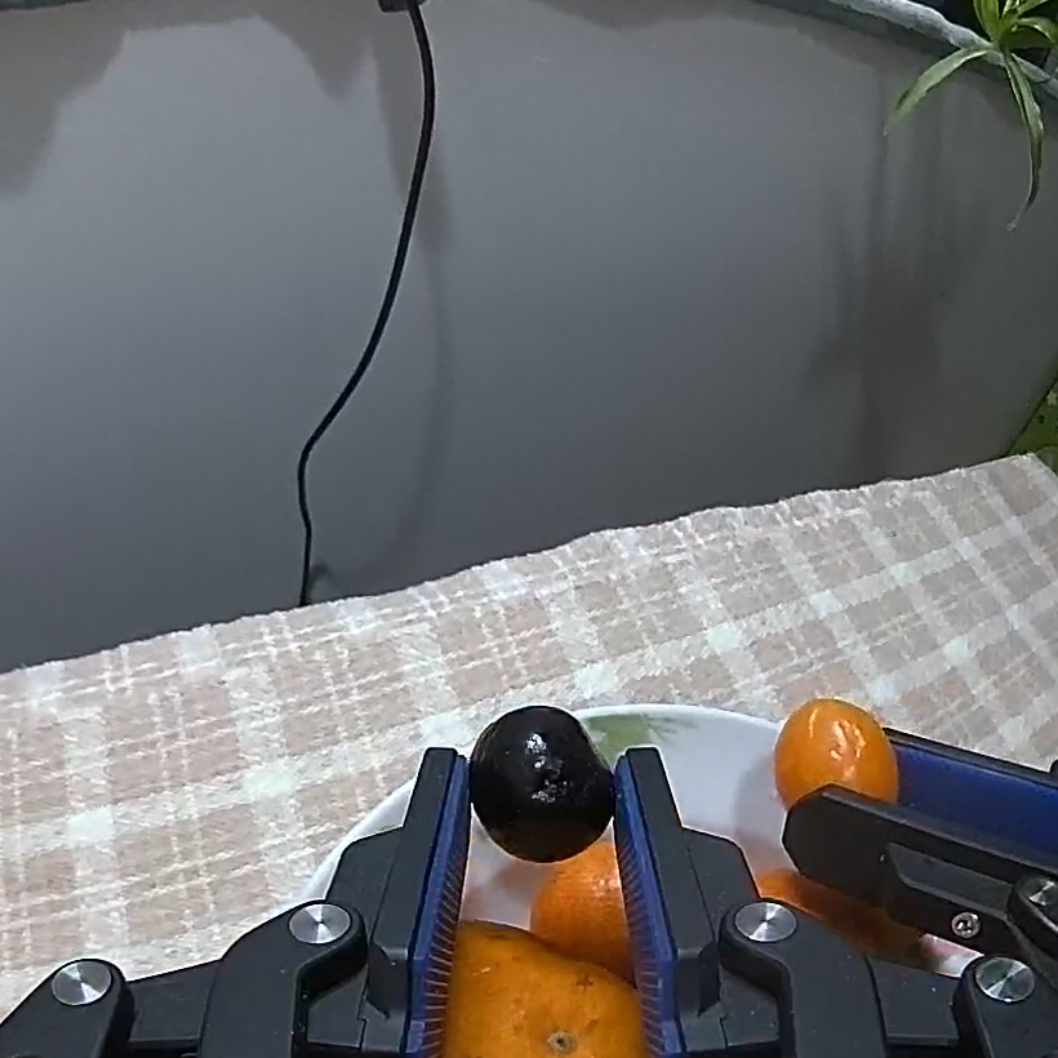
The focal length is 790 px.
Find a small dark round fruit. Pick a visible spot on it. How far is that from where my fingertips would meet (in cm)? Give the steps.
Where the fingertips would meet: at (540, 773), depth ≈ 13.1 cm
Small dark round fruit: at (539, 779), depth ≈ 11.2 cm
Forward = object depth - fingertip depth = 11.2 - 13.1 = -1.9 cm
Right of the fingertips ≈ 0.0 cm
Down from the fingertips ≈ -0.4 cm
Distance = √(forward² + right² + down²) = √((-1.9)² + 0.0² + (-0.4)²) = 1.9 cm
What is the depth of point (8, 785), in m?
0.167
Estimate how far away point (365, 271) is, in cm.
31.1
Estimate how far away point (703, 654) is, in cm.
24.4
